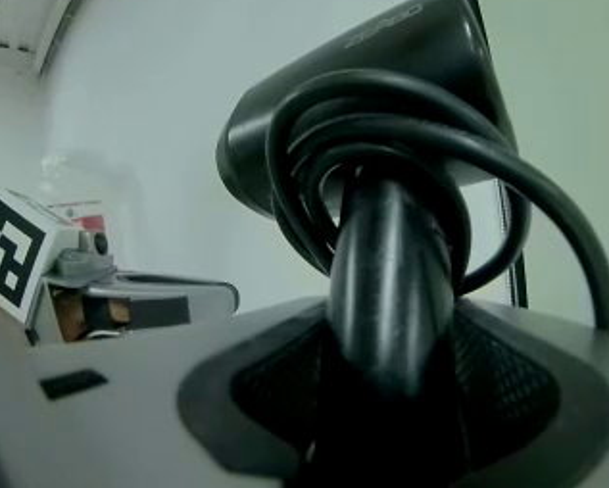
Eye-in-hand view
depth excess of pixel (535, 266) over the handle at (392, 281): 31.3 centimetres.
nearer of pixel (181, 48) and pixel (552, 291): Pixel (552, 291).
range pixel (287, 279) to the handle at (392, 281): 48.0 centimetres.
pixel (348, 175) depth from viewpoint: 10.1 centimetres.
depth at pixel (287, 279): 55.9 centimetres.
pixel (271, 298) depth value: 60.0 centimetres.
distance pixel (271, 298) to pixel (348, 175): 52.1 centimetres.
line length pixel (535, 266) to pixel (139, 181): 106.7 centimetres.
